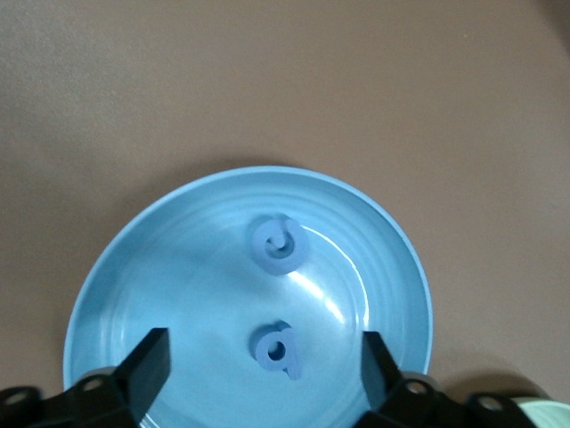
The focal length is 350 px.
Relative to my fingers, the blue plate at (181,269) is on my left.
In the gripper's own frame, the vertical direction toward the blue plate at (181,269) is up.
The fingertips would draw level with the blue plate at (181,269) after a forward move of 2.6 centimeters.
